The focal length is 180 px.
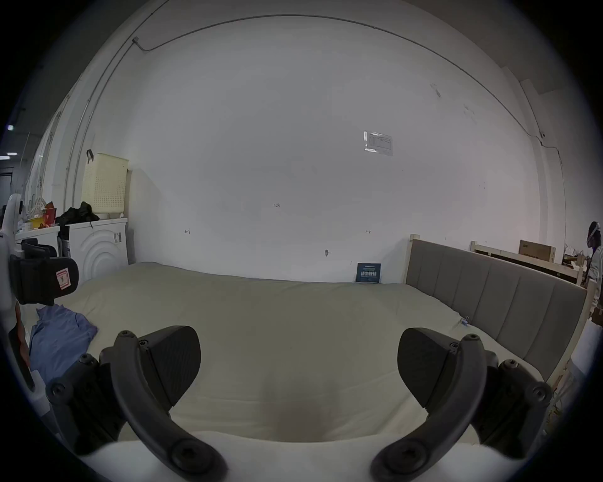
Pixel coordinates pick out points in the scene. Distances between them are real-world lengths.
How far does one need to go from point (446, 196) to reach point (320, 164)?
3.519 feet

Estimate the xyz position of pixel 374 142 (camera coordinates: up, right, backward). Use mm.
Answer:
(692, 507, -1058)

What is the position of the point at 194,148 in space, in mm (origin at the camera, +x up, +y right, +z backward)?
(666, -767, -1020)

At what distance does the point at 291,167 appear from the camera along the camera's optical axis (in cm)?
106.7

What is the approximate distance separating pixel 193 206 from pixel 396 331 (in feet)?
4.395

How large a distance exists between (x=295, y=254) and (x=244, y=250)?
33.1 cm

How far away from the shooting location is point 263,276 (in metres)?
1.141

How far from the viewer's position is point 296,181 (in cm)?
107.9

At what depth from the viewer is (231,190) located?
1.070 metres

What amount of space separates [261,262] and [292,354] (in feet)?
2.440

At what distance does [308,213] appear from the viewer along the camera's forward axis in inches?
43.50

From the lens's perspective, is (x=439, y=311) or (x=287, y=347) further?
(x=439, y=311)

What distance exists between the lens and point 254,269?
1.132 meters

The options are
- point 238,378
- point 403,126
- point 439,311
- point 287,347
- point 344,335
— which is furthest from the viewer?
point 403,126

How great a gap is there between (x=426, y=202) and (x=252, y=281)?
1348 millimetres

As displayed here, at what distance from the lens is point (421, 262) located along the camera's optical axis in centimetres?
93.7

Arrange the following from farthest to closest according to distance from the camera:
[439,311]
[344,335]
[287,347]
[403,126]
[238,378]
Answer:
[403,126] > [439,311] > [344,335] > [287,347] > [238,378]

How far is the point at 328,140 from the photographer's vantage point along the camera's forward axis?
41.37 inches

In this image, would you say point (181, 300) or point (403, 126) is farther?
point (403, 126)

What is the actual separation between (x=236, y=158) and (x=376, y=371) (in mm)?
1285

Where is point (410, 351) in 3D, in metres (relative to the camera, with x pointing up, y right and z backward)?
(-0.053, 0.052, -0.064)

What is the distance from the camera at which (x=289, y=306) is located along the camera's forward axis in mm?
743

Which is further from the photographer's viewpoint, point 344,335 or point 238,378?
point 344,335
